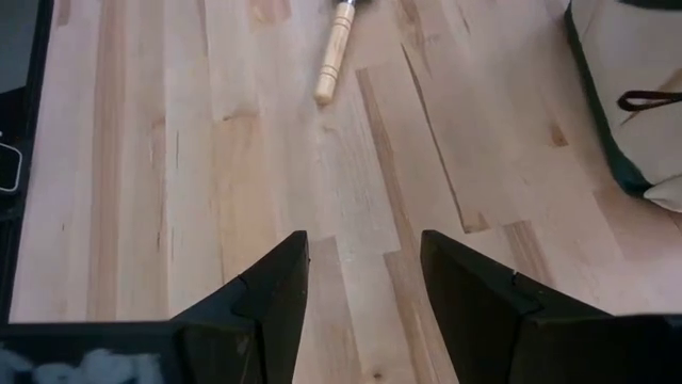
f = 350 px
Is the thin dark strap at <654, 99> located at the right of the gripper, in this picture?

yep

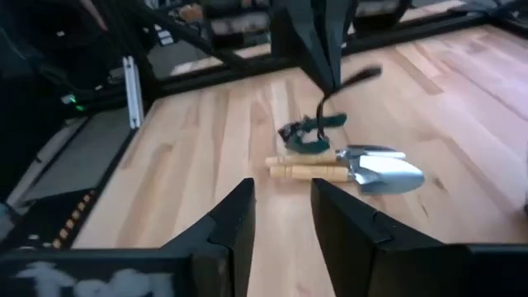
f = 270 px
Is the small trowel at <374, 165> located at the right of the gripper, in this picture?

yep

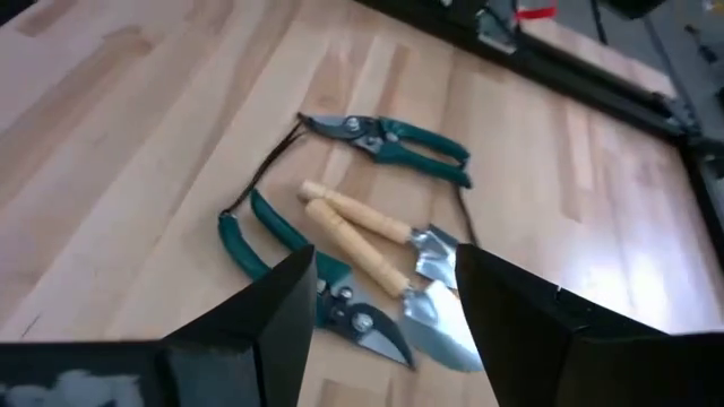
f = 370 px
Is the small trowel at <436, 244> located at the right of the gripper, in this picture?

yep

